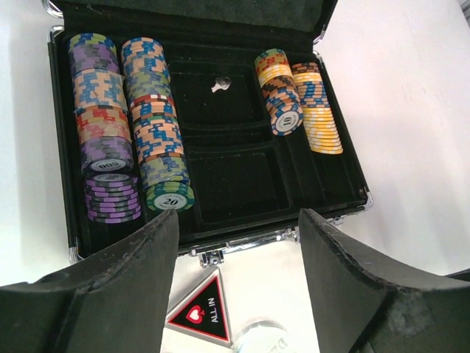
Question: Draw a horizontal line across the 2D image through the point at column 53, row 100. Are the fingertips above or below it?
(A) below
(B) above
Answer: (A)

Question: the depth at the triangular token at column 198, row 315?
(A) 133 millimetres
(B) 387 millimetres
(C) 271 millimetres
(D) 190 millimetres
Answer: (C)

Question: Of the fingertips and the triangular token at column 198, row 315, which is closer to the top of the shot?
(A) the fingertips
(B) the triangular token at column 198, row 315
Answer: (A)

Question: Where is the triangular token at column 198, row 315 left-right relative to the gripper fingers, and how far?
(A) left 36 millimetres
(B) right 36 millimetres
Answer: (A)

